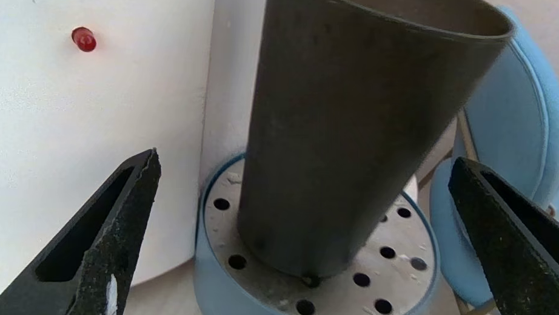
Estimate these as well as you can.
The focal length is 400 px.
Of the spot at pixel <38, 229> and the spot at pixel <108, 192>, which has the smaller depth? Answer in JSON. -> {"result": "spot at pixel <108, 192>"}
Give me the range from the camera to the spot at pixel <159, 143>. (in inches) Answer in JSON. -> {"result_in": 5.5}
depth from camera for the spot at pixel <250, 246>
(in inches) Answer in JSON. -> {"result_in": 6.7}
From where this photo was taken, how far away is the spot at pixel <284, 86> (inches)? Answer in JSON. -> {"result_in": 4.7}
what depth is the spot at pixel <291, 45> at
(in inches) Answer in JSON. -> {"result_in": 4.3}
Find the depth of the spot at pixel <290, 243>. (in inches) Answer in JSON. -> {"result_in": 6.1}
Between the spot at pixel <108, 192> and the spot at pixel <291, 45>, how far is it (inches)? Answer in JSON. -> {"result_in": 2.5}
